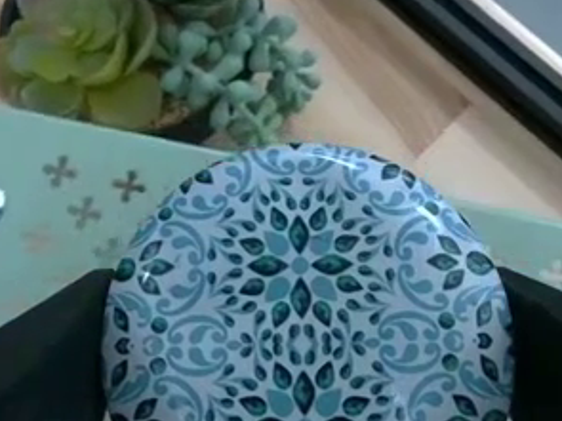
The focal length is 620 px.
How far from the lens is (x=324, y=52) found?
0.30 m

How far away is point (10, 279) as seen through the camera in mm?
129

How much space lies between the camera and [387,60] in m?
0.30

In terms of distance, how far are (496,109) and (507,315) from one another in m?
0.22

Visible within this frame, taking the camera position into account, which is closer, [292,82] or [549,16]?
[292,82]

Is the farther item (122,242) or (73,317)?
(122,242)

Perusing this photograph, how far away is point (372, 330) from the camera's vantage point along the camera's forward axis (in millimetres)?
88

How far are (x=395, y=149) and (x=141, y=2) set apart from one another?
0.13 m

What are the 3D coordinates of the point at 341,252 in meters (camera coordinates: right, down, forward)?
(0.009, 0.006, 0.091)

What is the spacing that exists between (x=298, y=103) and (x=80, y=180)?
125 millimetres

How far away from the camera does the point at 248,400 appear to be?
0.09 metres

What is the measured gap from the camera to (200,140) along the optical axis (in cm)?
23.3

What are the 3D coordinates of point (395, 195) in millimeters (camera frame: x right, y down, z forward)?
(17, -2, 94)

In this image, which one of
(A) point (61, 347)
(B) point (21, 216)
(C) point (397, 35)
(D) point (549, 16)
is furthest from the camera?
(D) point (549, 16)

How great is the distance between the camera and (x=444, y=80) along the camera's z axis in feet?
0.97

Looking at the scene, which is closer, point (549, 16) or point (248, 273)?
point (248, 273)

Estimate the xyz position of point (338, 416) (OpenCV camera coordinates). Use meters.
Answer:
(0.008, 0.028, 0.085)

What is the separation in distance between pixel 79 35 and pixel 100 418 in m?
0.16

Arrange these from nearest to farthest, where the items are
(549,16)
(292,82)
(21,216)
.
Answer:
(21,216)
(292,82)
(549,16)

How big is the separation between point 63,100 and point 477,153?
183 mm

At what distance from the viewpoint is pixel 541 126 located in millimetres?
289

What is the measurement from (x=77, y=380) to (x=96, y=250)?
52 mm

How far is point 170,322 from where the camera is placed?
0.09 m
